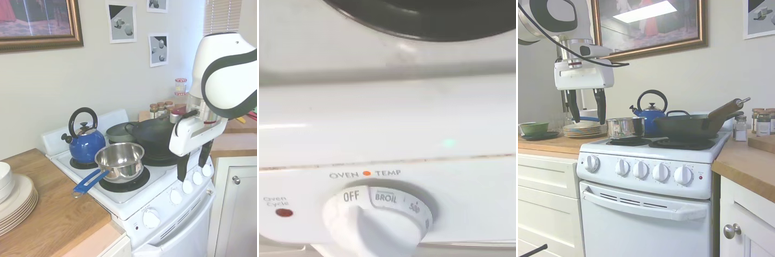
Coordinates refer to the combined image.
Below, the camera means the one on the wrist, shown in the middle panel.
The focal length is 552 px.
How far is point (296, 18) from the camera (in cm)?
28.3
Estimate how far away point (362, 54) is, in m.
0.28
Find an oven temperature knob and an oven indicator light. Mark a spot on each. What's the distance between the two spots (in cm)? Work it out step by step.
Oven temperature knob: at (372, 227), depth ≈ 29.4 cm
Oven indicator light: at (285, 211), depth ≈ 31.9 cm
Gap in the image plane ≈ 5.4 cm
Depth gap = 31.9 − 29.4 = 2.5 cm
Total distance = √(gap in the image plane² + depth gap²) = √(5.4² + 2.5²) = 6.0 cm
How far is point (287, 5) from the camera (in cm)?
28.4
